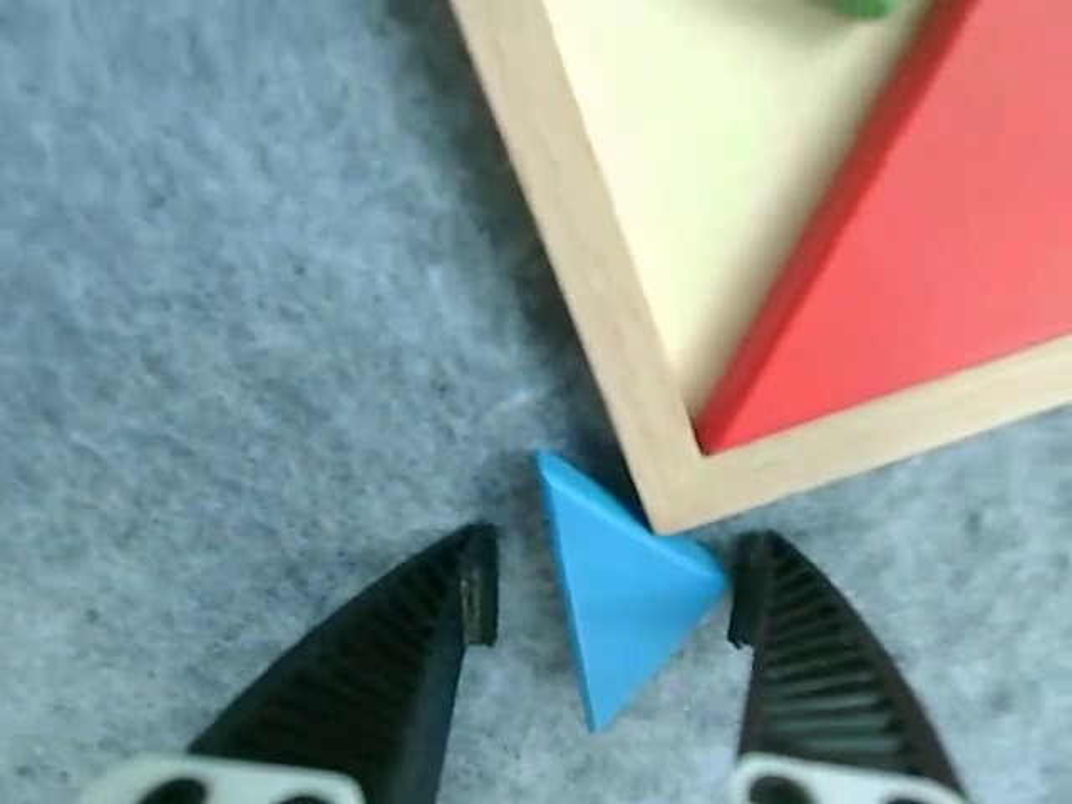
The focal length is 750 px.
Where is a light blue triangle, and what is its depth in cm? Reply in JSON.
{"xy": [639, 587], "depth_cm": 10.8}
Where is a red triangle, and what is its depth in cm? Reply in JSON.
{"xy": [928, 272], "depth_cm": 8.8}
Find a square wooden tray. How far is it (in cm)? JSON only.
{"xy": [679, 133], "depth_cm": 8.9}
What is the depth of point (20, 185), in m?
0.095
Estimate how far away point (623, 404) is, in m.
0.097
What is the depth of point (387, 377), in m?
0.105
